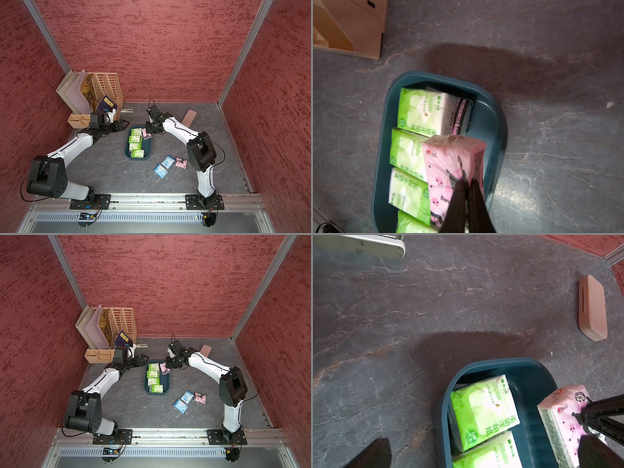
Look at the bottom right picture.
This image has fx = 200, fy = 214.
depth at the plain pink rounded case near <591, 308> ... 47.1 cm
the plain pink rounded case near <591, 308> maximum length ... 16.5 cm
